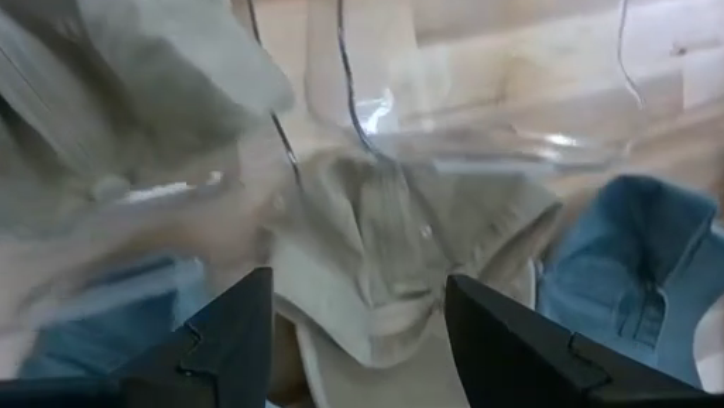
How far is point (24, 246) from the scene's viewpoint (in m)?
0.24

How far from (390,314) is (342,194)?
0.10 m

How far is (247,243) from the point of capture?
293 millimetres

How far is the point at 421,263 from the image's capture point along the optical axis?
344 mm

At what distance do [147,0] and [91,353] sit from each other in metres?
0.19

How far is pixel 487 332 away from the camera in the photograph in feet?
0.28

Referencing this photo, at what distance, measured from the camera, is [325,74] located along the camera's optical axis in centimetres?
29.2

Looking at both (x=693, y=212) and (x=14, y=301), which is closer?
(x=14, y=301)

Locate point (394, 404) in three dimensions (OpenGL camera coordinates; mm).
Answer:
(25, -157, -356)

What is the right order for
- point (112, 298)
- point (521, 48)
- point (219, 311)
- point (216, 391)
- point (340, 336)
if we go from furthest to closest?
point (521, 48), point (340, 336), point (112, 298), point (219, 311), point (216, 391)

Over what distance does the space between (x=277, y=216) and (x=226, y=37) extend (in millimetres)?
151

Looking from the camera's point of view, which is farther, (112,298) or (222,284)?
(222,284)

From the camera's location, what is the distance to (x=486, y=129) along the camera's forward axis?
34.4 cm

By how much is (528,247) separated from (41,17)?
0.951ft

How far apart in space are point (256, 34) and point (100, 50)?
0.13 metres

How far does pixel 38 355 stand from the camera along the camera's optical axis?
0.779ft

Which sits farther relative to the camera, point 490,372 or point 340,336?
point 340,336

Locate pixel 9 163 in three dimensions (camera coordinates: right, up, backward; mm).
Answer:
(-139, 16, -171)

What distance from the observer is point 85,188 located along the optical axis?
0.649ft

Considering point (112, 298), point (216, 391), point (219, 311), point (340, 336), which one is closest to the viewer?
point (216, 391)

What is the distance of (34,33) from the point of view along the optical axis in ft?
0.53

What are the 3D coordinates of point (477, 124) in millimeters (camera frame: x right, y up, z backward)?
(84, 57, -340)

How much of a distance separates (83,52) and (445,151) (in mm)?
235
